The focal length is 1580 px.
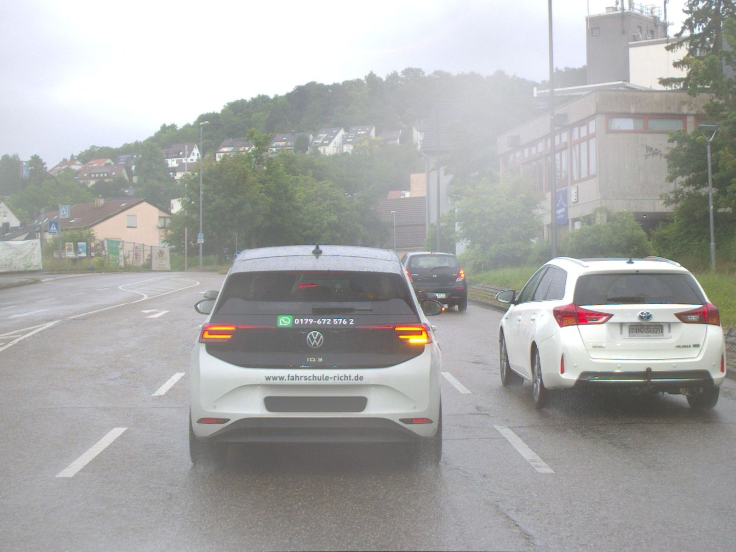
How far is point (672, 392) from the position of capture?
13674 mm

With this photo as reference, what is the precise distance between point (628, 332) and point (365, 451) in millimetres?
4444

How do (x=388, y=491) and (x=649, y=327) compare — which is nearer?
(x=388, y=491)

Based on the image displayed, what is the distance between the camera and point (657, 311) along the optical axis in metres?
13.8

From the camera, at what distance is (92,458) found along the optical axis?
11453 millimetres

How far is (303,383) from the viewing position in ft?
32.9

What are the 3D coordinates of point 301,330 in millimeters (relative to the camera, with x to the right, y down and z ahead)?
(-427, 352, 10154)

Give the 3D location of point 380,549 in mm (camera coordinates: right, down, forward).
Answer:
(65, 1392, 8098)

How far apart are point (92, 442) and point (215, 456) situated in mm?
2585

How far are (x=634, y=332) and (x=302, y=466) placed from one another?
4320 mm

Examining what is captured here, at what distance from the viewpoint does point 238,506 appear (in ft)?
31.9

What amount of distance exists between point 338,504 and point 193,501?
2.95 ft

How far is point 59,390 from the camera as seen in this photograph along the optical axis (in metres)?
16.9

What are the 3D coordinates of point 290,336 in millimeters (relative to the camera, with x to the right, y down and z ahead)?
(-496, 382, 10032)

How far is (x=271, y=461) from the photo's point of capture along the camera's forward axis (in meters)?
9.97

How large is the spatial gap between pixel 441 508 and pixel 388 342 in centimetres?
111

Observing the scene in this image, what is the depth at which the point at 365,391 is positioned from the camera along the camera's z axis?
33.0 feet

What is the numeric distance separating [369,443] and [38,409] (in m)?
5.90

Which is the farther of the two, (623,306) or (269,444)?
(623,306)

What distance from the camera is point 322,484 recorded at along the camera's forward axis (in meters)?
10.1

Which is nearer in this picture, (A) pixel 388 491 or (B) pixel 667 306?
(A) pixel 388 491
